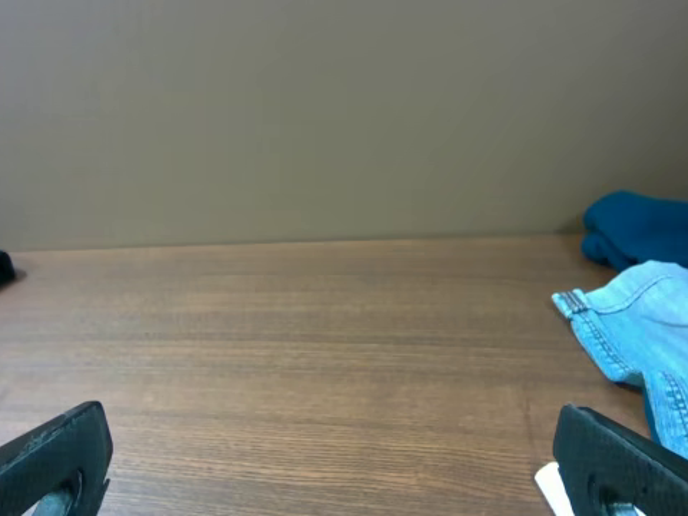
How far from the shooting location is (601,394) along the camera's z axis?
34.5 centimetres

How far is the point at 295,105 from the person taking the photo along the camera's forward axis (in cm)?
55.7

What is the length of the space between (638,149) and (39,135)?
0.758 metres

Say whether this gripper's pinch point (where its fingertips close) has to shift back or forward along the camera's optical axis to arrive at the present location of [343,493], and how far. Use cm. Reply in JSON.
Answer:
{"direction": "forward", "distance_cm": 19.5}

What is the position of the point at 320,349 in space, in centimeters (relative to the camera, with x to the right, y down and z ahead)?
(-2.2, 8.3, 42.7)

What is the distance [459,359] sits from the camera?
39.6 cm

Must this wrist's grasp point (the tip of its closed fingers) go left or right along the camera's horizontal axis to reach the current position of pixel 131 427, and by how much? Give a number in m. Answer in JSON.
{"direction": "left", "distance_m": 0.164}

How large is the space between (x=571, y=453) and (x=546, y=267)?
472 mm

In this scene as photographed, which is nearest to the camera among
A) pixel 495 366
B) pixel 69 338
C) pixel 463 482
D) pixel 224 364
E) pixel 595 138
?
pixel 463 482

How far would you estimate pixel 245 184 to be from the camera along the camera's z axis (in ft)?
2.031

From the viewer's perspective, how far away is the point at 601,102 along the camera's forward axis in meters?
0.514

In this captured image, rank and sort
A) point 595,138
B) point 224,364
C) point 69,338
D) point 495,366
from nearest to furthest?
1. point 495,366
2. point 224,364
3. point 69,338
4. point 595,138

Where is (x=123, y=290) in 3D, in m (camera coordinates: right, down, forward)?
(-0.271, 0.040, 0.570)

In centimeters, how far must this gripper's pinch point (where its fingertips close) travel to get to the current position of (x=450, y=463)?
24.0

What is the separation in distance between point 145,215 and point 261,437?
441 mm

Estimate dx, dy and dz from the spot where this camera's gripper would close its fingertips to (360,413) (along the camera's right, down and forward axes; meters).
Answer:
(0.013, 0.082, 0.255)

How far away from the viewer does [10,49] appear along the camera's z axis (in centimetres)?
56.5

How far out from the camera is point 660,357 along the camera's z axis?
1.197 feet

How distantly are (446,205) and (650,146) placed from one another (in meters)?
0.239

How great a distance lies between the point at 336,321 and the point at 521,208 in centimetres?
29.3

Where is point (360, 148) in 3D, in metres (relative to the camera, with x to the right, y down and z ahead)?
(0.020, -0.136, 0.575)

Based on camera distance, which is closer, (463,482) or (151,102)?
(463,482)

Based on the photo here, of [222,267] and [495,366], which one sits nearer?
[495,366]

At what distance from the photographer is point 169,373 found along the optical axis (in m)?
0.415

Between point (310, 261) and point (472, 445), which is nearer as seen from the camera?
point (472, 445)

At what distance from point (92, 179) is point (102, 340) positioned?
0.279m

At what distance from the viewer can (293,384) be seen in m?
0.385
